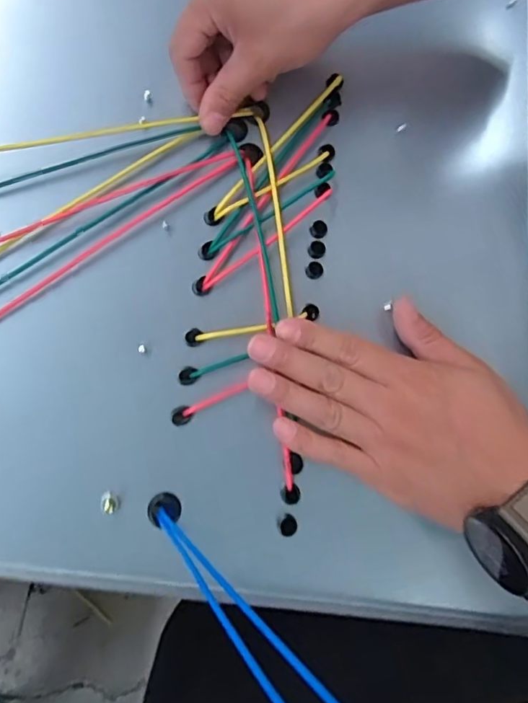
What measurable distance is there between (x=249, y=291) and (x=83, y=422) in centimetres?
13.6

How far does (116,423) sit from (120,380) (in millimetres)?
27

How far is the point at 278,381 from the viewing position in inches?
13.57

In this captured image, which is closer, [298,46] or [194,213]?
[298,46]

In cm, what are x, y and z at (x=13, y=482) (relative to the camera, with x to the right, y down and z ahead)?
(-15.4, 7.2, 33.7)

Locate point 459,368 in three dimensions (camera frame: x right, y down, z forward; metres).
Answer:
(0.122, 0.003, 0.356)

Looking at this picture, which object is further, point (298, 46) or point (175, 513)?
point (175, 513)

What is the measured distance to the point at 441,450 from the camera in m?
0.34

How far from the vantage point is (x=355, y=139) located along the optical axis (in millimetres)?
493

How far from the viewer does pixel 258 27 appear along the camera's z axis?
0.28m

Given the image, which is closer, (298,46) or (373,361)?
(298,46)

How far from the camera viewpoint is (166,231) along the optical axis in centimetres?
35.1

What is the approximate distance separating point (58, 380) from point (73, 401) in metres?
0.02

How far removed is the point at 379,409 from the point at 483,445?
0.06m

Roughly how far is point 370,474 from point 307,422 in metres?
0.05

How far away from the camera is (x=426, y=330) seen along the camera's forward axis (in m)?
0.36

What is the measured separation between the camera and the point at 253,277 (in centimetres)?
36.4

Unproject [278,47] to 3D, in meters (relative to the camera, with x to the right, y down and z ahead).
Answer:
(0.009, -0.191, 0.293)

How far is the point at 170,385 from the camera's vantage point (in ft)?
1.17

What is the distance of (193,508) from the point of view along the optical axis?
35.8 cm

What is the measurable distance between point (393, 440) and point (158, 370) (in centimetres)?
15.3
